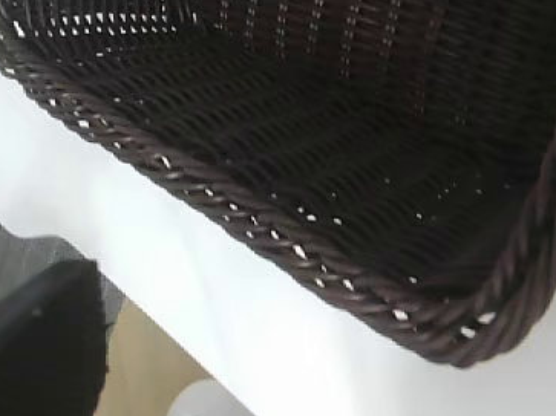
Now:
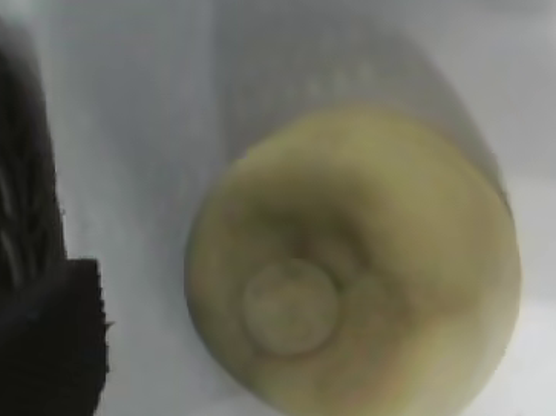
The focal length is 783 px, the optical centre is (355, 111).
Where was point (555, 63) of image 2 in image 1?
out of view
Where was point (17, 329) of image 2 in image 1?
on the gripper
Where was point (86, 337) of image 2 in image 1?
on the gripper
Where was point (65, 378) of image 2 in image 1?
on the gripper
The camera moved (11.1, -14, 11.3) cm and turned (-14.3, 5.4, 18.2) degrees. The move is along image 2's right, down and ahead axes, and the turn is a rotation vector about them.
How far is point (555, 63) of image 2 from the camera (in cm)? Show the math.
In image 1: out of view, so can't triangulate
Depth by eye ≈ 14.5 cm
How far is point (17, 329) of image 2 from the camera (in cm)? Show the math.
In image 1: it moves with the camera, so can't triangulate
Depth by eye ≈ 9.9 cm
